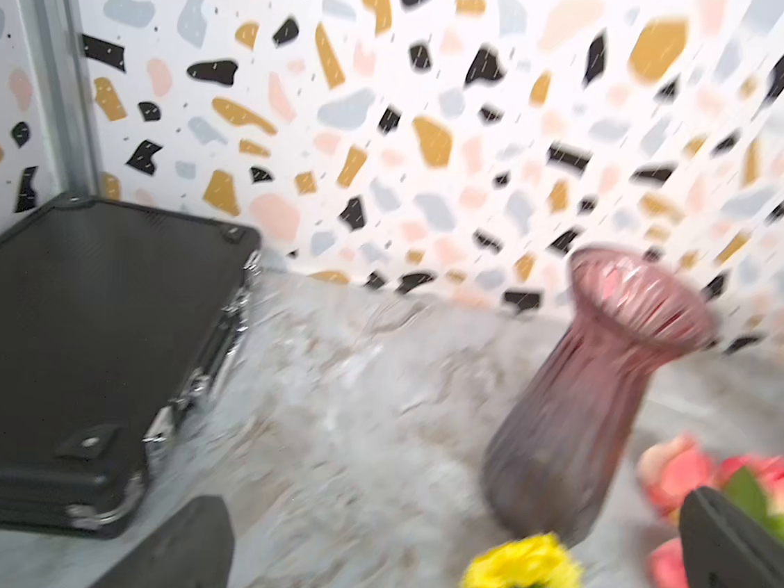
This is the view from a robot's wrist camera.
Along the approach direction, how far must the gripper still advance to reach the black case at [0, 407]? No need to be exact.

about 15cm

Are my finger tips less than 10cm off from the purple vase at [575, 407]? Write 1 for yes and 0 for no.

0

how far left or right do the fingers have to go to be in line with the black case at [0, 407]
No need to be exact.

left 28cm

